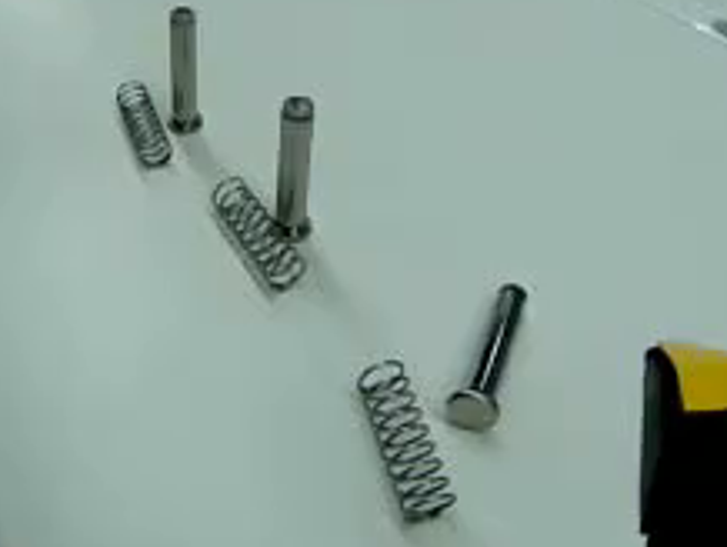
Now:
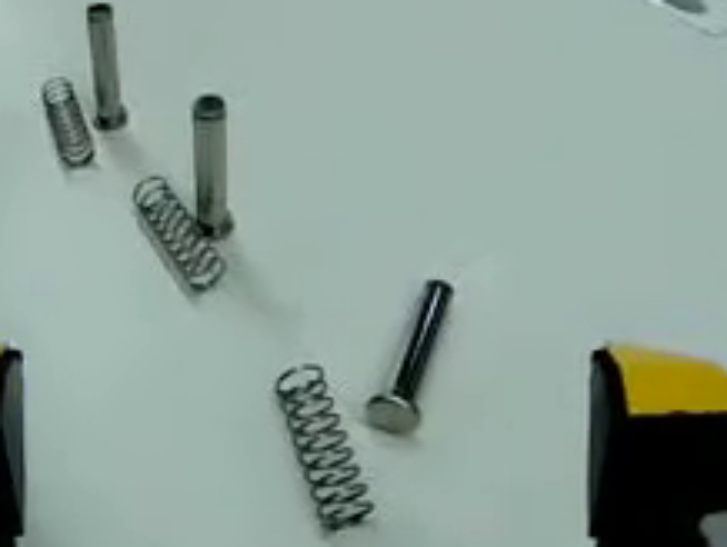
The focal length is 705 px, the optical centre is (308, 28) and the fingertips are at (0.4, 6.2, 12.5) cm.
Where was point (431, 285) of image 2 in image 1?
[506, 289]
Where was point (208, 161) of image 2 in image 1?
[292, 163]
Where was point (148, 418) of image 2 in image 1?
[226, 412]
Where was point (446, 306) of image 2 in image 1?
[519, 309]
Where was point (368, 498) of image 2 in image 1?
[449, 491]
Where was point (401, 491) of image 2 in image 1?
[479, 486]
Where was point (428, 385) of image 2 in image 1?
[506, 384]
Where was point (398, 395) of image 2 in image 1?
[478, 392]
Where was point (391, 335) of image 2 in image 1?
[469, 335]
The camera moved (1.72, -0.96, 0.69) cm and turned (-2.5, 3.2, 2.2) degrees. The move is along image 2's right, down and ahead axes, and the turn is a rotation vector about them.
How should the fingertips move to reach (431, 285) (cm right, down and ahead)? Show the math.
Same point in image 1: (506, 289)
Lens distortion: too large to triangulate
Estimated depth ≈ 23.0 cm
Right of the camera ≈ 4.3 cm
Down from the camera ≈ 8.9 cm
From the fingertips = (right, down, depth) − fingertips = (4.3, 8.9, 23.0) − (0.4, 6.2, 12.5) = (3.9, 2.7, 10.5) cm
Between the fingers? no
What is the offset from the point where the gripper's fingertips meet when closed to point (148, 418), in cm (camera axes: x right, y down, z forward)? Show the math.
Same point in image 1: (226, 412)
Lens distortion: too large to triangulate
Estimated depth ≈ 18.5 cm
Right of the camera ≈ -4.8 cm
Down from the camera ≈ 11.7 cm
From the fingertips = (right, down, depth) − fingertips = (-4.8, 11.7, 18.5) − (0.4, 6.2, 12.5) = (-5.2, 5.5, 6.0) cm
Between the fingers? no
